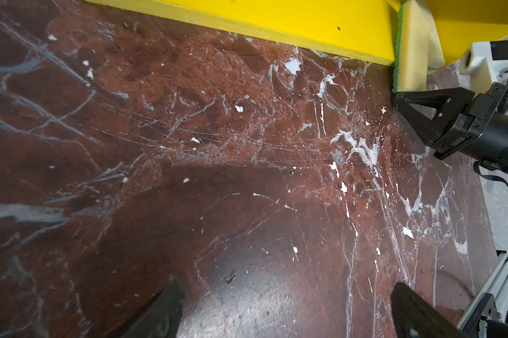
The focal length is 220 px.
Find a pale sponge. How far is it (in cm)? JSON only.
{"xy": [409, 71], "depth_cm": 30.3}
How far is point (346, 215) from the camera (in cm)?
21.8
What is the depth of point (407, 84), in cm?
30.3
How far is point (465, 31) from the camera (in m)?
0.364
